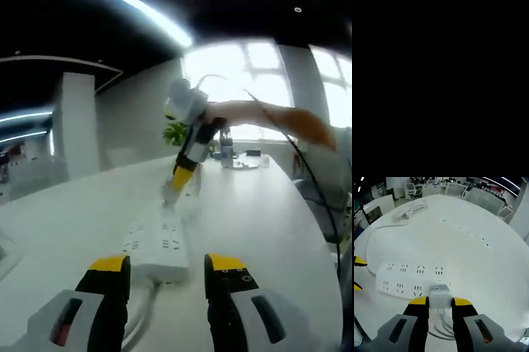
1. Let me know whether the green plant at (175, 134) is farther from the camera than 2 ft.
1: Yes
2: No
1
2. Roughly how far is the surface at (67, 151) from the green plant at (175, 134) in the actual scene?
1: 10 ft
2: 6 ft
2
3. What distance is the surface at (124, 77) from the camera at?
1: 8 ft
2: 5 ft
1
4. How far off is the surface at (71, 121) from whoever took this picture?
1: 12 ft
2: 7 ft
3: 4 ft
2
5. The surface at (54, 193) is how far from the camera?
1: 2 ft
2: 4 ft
1
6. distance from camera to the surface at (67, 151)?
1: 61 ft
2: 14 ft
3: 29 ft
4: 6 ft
4
